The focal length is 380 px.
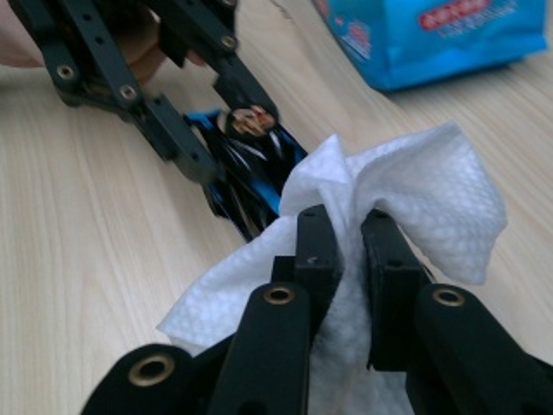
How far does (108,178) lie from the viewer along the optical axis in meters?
0.234

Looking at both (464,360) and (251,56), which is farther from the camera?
(251,56)

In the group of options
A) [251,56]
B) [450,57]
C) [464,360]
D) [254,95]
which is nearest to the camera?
[464,360]

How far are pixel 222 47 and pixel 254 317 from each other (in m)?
0.146

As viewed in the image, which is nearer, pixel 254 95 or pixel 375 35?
pixel 254 95

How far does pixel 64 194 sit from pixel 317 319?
0.676ft

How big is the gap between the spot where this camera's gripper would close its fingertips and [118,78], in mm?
108

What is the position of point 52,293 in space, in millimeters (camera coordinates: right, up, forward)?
(-111, -43, 195)

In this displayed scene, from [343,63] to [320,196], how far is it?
0.214m

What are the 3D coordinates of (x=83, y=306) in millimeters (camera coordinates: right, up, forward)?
(-93, -48, 189)

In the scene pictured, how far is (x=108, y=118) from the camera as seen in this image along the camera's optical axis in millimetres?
266

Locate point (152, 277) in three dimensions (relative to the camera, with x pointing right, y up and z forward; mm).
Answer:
(-62, -35, 194)

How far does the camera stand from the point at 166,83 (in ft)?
0.919

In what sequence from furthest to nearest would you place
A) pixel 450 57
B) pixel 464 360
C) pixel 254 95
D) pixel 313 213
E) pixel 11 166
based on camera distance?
pixel 11 166 > pixel 450 57 > pixel 254 95 > pixel 313 213 > pixel 464 360

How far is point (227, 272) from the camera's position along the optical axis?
0.325 ft

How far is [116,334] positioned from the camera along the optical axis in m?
0.179

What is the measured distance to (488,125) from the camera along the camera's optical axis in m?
0.228

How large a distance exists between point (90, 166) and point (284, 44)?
16.8 cm

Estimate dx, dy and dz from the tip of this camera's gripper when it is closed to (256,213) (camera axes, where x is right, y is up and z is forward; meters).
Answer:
(-0.025, 0.004, 0.049)

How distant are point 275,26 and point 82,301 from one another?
0.248 m

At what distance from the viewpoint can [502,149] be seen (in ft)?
0.712

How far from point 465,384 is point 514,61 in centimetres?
28.7

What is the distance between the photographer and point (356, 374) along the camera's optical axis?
81 millimetres

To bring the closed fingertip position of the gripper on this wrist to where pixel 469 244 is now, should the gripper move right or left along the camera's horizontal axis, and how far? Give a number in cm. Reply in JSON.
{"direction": "right", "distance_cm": 3.5}

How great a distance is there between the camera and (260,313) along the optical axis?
65 mm

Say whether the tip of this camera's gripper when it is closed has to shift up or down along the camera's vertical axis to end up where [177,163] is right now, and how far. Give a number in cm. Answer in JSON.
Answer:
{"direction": "up", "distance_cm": 2.6}

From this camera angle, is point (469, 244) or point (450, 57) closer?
point (469, 244)
